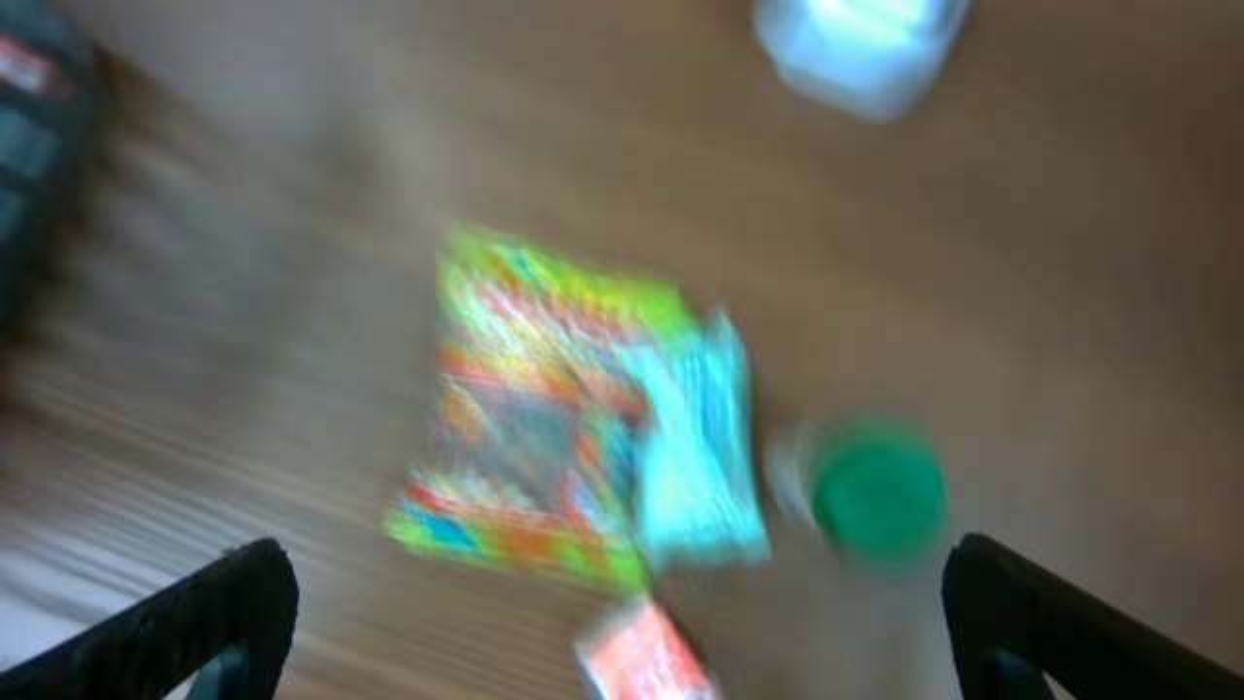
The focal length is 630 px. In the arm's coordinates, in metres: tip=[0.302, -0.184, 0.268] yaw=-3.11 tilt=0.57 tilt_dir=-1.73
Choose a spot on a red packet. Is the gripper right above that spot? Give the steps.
Red packet: at (642, 658)
Where the gripper would land: (563, 454)
Offset right in the image ≈ 0.044 m
Offset up in the image ≈ -0.110 m
Image right, in the arm's axes = (cos(yaw), sin(yaw)) = (cos(-3.11), sin(-3.11)) = (-1.000, -0.032)
Image up, in the arm's axes = (-sin(yaw), cos(yaw)) = (0.032, -1.000)
Move = offset right × image right + offset up × image up = 0.044 × (-1.000, -0.032) + (-0.110) × (0.032, -1.000) = (-0.048, 0.109) m
New position = tip + move = (0.302, -0.184) + (-0.048, 0.109) = (0.254, -0.075) m
Length of the move = √((-0.048)² + 0.109²) = 0.119 m
Lined up (within 0.02 m)? 0.119 ≥ 0.02, so no
